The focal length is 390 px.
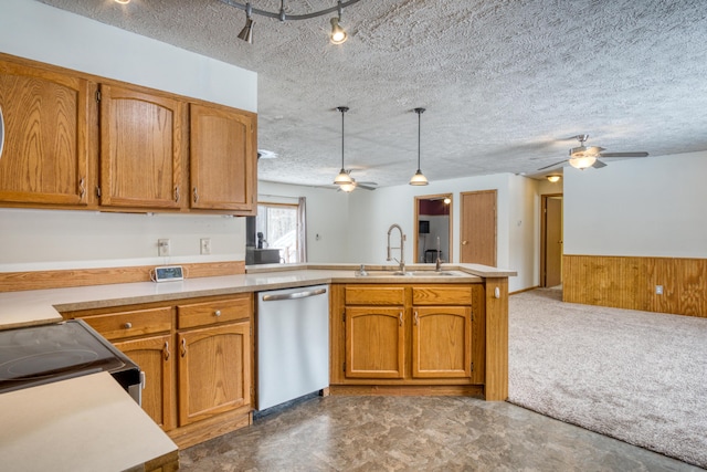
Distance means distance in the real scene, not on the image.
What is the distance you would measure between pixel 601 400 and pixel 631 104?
258 centimetres

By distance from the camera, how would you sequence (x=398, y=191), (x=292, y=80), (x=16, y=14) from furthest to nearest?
(x=398, y=191) → (x=292, y=80) → (x=16, y=14)

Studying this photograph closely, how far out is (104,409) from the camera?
2.43ft

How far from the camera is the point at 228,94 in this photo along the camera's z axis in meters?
2.79

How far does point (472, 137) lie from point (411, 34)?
2.69 metres

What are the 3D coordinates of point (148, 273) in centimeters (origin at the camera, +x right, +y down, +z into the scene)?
(-134, 24, 251)

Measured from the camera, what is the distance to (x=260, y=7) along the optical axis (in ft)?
6.74

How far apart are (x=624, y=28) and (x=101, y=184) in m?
3.09

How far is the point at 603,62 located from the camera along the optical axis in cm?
266

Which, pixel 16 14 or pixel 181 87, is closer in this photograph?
pixel 16 14

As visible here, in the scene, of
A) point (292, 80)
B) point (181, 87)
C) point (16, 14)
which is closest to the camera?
point (16, 14)

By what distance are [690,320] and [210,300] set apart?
630 cm

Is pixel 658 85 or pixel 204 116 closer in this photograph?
pixel 204 116

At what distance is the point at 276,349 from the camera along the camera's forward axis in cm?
252

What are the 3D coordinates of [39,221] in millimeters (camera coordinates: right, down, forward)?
(-1750, -80, 2146)

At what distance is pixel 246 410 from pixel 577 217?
6284 mm

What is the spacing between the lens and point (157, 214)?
2.58 metres

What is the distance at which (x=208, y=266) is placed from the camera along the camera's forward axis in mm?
2803

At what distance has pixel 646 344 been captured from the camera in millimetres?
4145

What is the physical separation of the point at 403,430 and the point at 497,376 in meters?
0.89

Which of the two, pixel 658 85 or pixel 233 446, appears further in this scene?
pixel 658 85

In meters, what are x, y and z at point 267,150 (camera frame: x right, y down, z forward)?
(-1.26, -1.25, 5.67)

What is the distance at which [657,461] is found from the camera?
2.06m
